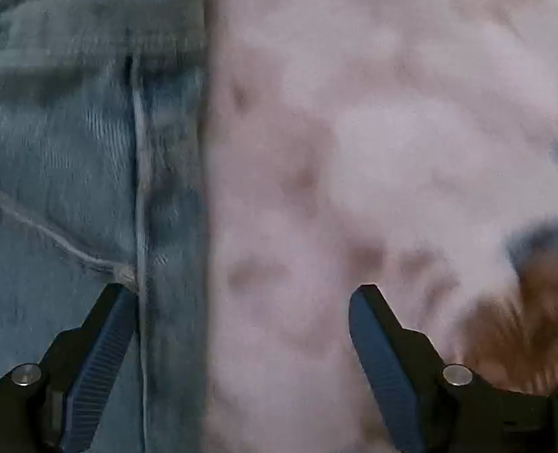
Is the surface at (438, 381) nearer to the point the photo was taken from than the surface at (42, 42)? yes
I want to know how far the point at pixel (6, 157) is from the camera. about 11.7 centimetres
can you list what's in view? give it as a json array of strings ["blue denim item", "pinkish mottled fabric", "two dark gripper fingers"]
Is the surface at (121, 206) nearer the camera than the surface at (452, 451), or is it the reverse? the surface at (452, 451)
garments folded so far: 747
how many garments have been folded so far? 747 garments
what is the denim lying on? the denim is lying on a soft-looking pinkish fabric.
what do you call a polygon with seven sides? a polygon with seven sides is called a heptagon.
Where along the depth axis is the surface at (204, 257), counting from the camera? about 12.6 centimetres
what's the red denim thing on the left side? it's blue denim, not red
